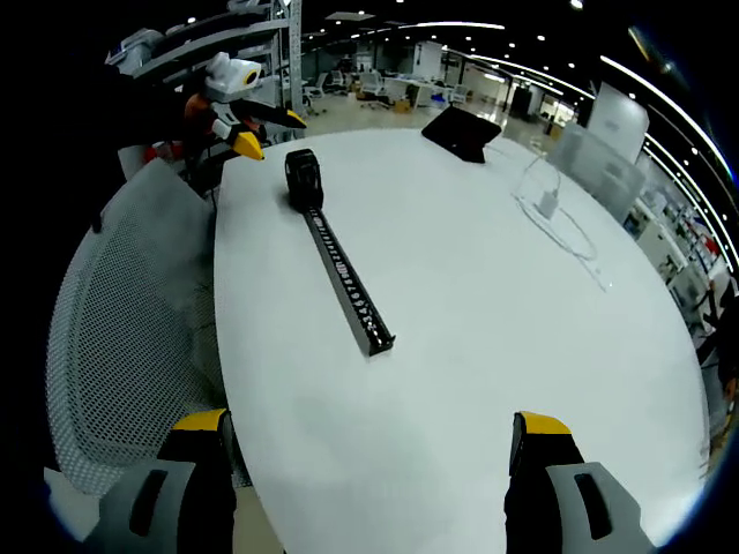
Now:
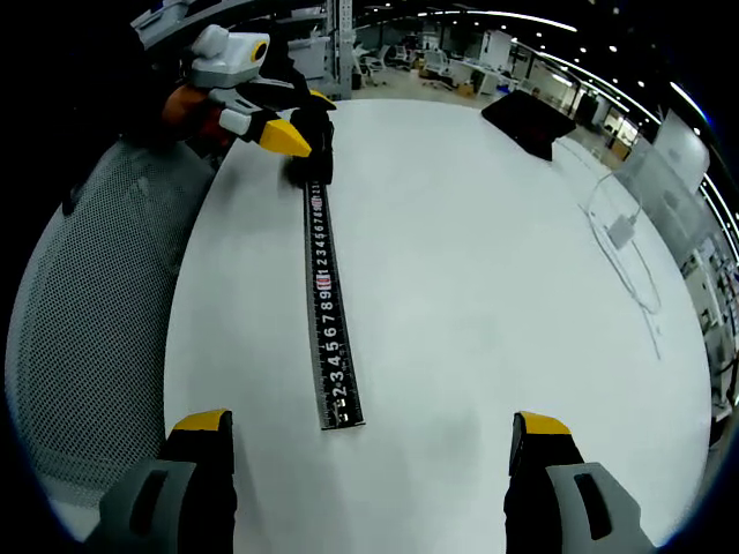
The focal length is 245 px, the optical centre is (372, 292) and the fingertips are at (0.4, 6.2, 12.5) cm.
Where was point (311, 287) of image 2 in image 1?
[342, 290]
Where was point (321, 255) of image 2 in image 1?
[340, 264]
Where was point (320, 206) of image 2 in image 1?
[321, 224]
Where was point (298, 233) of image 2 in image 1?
[309, 247]
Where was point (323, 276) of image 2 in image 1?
[348, 281]
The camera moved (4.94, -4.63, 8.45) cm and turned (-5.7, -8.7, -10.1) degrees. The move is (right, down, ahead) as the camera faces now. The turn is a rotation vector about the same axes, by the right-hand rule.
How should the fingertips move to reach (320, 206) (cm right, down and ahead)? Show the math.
Match in image 1: (321, 224)
Lens distortion: small
Without the rotation = (321, 224) rotated by (5.7, 8.7, 10.1) degrees = (373, 193)
Parallax in x = 373 - 320 = 53 px
Pixels from centre = 373 - 372 = 1 px
Depth = (focal length * move right - pixels from centre * move ahead) / parallax = (245 * 4.94 - 1 * 8.45) / 53 = (1210.3 - 8.45) / 53 = 1201.85 / 53 = 22.7 cm
Right of the camera ≈ -5.1 cm
Down from the camera ≈ -8.5 cm
Offset = (right, down, depth) - fingertips = (-5.1, -8.5, 22.7) - (0.4, 6.2, 12.5) = (-5.5, -14.7, 10.2) cm
Between the fingers? no
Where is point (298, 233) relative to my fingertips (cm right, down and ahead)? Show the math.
Match in image 1: (309, 247)
Lens distortion: small
Without the rotation = (309, 247) rotated by (5.7, 8.7, 10.1) degrees = (357, 216)
Parallax in x = 357 - 298 = 59 px
Pixels from centre = 357 - 372 = -15 px
Depth = (focal length * move right - pixels from centre * move ahead) / parallax = (245 * 4.94 - (-15) * 8.45) / 59 = (1210.3 - (-126.75)) / 59 = 1337.05 / 59 = 22.7 cm
Right of the camera ≈ -7.2 cm
Down from the camera ≈ -5.8 cm
Offset = (right, down, depth) - fingertips = (-7.2, -5.8, 22.7) - (0.4, 6.2, 12.5) = (-7.6, -12.0, 10.2) cm
Between the fingers? no
